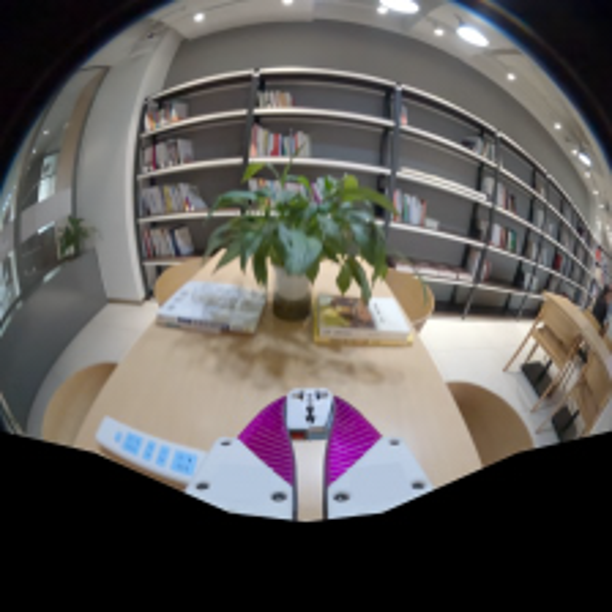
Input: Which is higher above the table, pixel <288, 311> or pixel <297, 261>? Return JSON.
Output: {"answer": "pixel <297, 261>"}
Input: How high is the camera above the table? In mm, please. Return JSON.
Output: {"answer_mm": 315}
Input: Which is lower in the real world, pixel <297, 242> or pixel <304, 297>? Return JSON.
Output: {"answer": "pixel <304, 297>"}
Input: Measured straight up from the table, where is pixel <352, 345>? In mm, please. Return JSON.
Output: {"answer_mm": 0}
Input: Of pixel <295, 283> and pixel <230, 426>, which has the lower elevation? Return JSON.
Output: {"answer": "pixel <230, 426>"}
